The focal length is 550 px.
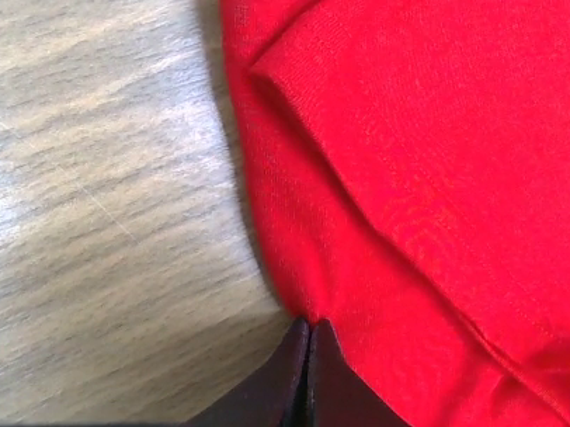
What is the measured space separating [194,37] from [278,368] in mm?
74

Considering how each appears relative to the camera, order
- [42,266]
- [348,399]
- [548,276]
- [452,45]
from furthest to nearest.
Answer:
1. [548,276]
2. [452,45]
3. [42,266]
4. [348,399]

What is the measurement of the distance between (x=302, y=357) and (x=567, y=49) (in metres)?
0.121

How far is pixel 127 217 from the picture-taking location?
127mm

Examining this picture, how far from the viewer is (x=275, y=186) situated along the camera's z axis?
134 mm

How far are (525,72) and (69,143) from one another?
0.122 m

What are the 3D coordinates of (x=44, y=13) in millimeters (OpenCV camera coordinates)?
(-47, -39, 116)

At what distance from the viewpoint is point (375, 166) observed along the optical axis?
0.141 metres

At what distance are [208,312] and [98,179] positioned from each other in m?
0.040

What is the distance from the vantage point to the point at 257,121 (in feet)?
0.428

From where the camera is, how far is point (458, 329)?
0.157 meters

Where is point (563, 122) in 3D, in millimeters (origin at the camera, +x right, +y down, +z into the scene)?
(85, -28, 162)

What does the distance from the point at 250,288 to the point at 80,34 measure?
6.8cm

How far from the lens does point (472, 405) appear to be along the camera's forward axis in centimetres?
16.3

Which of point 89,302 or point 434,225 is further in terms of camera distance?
point 434,225

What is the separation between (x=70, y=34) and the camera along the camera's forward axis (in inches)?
4.66

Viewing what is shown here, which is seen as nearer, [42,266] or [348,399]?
[348,399]

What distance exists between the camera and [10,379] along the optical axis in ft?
0.405

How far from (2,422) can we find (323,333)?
7.5cm

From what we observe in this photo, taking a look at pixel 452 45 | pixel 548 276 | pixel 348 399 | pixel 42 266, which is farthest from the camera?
pixel 548 276

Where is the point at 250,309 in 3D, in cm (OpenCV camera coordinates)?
(-0.9, 2.5, 14.0)

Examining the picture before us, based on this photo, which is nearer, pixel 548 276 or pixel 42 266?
pixel 42 266

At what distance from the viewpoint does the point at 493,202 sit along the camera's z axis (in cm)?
15.7
